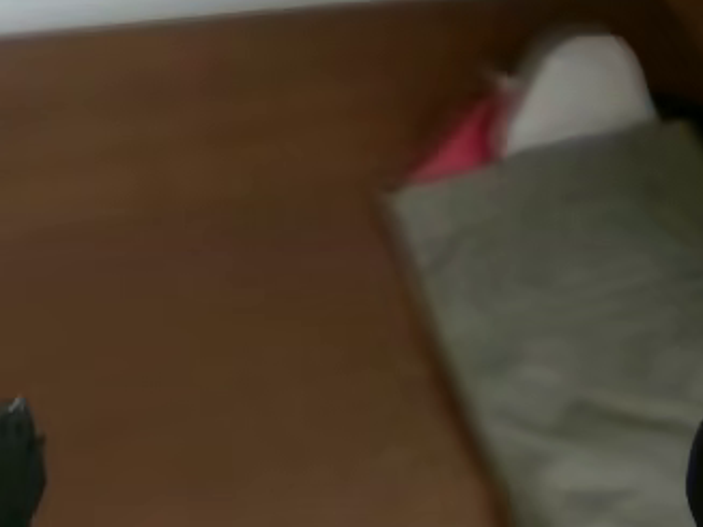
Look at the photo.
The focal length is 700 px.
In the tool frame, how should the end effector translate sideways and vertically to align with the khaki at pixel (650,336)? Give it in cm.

16.4 centimeters right, 17.9 centimeters down

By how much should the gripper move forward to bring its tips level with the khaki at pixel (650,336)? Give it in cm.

25.9 centimeters

